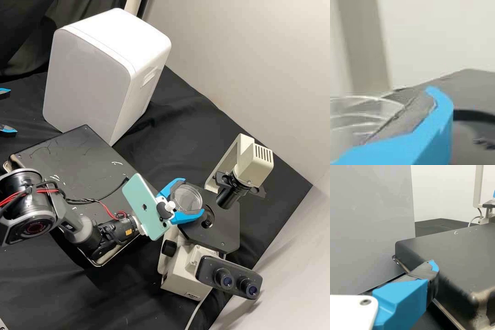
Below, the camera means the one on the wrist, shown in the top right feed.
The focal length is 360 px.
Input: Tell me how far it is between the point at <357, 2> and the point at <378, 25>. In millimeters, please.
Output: Best guess: 25 millimeters.
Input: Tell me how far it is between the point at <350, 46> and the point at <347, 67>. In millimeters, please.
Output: Best guess: 17 millimeters.
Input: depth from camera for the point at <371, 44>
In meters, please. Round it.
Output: 0.30 meters.
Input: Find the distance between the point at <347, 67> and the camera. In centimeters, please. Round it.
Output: Around 30 centimeters.
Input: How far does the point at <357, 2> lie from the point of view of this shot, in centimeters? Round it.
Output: About 29 centimeters.
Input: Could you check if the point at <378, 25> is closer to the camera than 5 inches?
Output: No
